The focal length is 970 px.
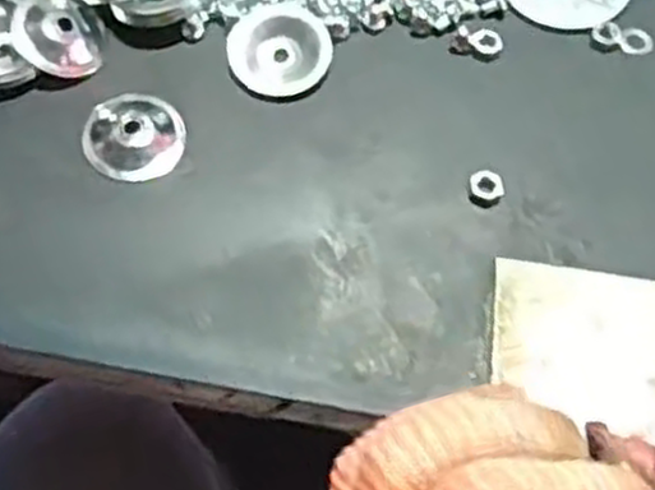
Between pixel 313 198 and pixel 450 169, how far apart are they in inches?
1.82

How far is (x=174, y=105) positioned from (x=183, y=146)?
1.7cm

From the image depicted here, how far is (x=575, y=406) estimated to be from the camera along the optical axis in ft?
0.933

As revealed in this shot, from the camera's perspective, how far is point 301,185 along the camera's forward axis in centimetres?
31.2

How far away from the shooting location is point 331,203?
311 mm

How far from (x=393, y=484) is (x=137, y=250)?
11.8cm

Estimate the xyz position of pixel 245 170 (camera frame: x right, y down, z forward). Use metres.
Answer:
(-0.027, -0.024, 0.313)

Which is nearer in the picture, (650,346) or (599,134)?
(650,346)

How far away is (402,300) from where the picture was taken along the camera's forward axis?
11.78 inches

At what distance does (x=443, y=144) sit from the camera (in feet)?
1.064

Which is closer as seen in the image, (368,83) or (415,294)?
(415,294)

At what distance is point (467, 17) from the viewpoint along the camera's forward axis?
0.348 m

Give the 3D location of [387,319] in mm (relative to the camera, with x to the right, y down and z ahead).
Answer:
(17, 22, 296)

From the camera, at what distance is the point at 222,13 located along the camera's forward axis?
340mm

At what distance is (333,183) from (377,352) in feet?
0.190

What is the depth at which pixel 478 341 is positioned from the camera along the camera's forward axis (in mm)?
294

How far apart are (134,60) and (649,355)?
0.189 meters

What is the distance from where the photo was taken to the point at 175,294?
0.950ft

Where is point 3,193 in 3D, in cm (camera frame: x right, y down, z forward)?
(-10.6, -1.7, 30.6)

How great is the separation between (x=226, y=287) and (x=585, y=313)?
4.19 inches

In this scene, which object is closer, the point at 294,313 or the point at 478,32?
the point at 294,313
